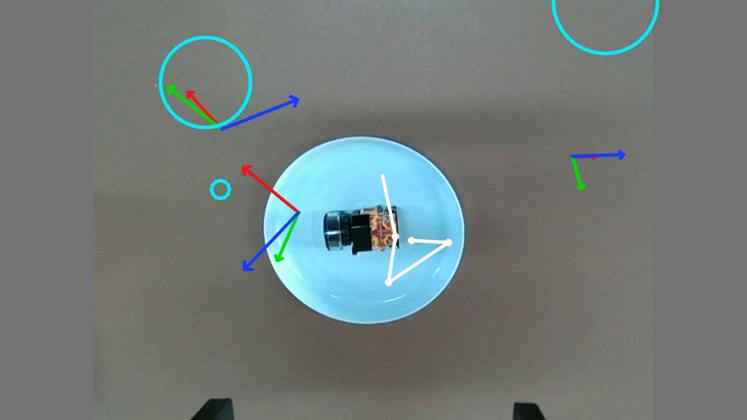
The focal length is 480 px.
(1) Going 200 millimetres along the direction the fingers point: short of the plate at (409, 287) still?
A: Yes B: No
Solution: A: Yes
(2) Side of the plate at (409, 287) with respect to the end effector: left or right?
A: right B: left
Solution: A: right
